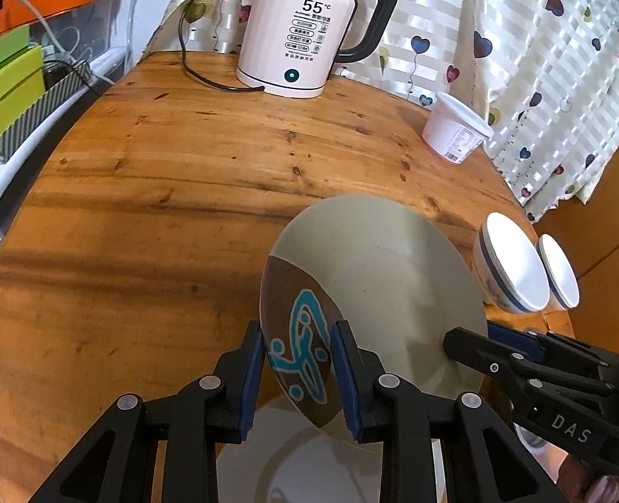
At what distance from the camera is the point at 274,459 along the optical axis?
0.402 ft

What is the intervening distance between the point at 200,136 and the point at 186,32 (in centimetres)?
37.9

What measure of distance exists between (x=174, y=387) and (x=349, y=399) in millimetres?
115

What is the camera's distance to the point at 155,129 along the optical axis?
246mm

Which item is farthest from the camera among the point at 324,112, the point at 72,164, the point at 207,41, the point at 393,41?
the point at 393,41

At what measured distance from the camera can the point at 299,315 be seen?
0.123m

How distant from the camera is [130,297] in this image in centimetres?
15.4

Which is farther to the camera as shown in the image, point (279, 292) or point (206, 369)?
point (206, 369)

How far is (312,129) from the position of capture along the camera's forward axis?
1.062 ft

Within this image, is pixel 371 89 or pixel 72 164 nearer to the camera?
pixel 72 164

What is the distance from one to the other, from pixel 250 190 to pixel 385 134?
254mm

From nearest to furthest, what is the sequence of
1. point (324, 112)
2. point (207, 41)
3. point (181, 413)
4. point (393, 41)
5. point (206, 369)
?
point (181, 413), point (206, 369), point (324, 112), point (207, 41), point (393, 41)

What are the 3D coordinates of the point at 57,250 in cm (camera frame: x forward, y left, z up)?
(14.7, 19.3, 0.2)

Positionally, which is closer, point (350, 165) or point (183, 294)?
point (183, 294)

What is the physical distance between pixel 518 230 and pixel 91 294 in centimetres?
41.0

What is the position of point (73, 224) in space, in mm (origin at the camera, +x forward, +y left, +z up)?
(162, 190, 24)

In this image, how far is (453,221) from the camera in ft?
1.037

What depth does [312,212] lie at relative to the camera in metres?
0.147

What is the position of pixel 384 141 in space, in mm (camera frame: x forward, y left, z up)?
(367, -109, 158)

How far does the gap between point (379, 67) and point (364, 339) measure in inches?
22.77

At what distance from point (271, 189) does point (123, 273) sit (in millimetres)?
145

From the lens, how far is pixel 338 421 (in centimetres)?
10.1

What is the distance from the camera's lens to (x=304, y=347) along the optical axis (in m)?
0.115
